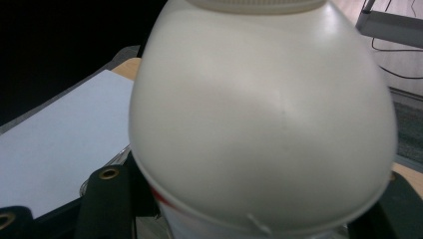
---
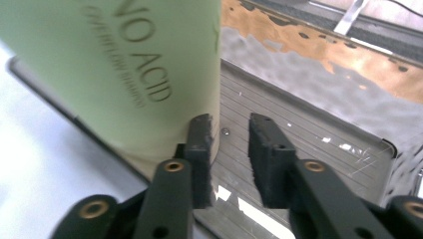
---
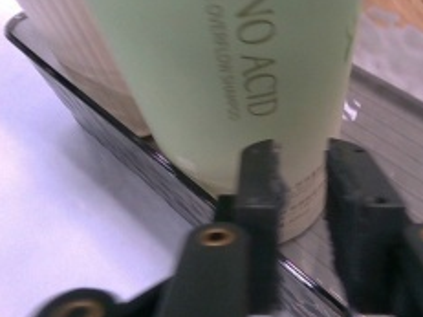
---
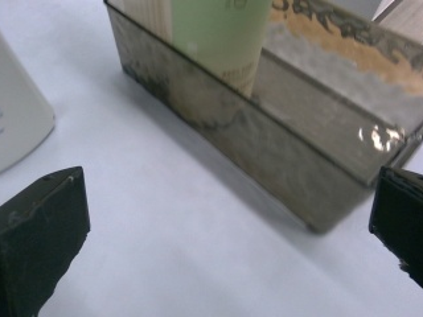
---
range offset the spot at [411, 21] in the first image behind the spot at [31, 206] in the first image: 35.3 in.
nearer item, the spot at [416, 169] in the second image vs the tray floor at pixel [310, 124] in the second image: The spot at [416, 169] in the second image.
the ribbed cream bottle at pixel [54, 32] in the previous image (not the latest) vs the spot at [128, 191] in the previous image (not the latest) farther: The spot at [128, 191] in the previous image (not the latest).
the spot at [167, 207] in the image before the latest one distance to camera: 8.9 in.
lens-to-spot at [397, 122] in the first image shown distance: 47.0 in.
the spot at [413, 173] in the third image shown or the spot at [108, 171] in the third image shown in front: The spot at [413, 173] in the third image shown.
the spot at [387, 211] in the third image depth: 2.9 in.
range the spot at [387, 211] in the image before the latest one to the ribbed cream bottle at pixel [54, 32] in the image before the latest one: 6.4 in.
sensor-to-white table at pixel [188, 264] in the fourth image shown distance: 7.8 in.
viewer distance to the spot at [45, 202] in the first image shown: 10.9 in.
